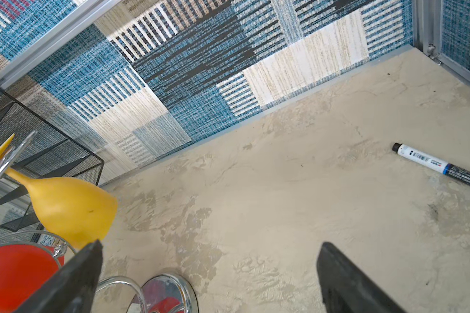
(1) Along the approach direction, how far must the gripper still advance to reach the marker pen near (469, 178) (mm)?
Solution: 181 millimeters
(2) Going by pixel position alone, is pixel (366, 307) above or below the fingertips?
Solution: Below
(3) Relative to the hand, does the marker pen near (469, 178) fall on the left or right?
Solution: Right
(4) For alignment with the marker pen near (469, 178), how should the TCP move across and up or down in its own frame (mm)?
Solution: Right: 323 millimeters; down: 106 millimeters
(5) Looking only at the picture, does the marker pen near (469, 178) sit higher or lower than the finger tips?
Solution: Higher
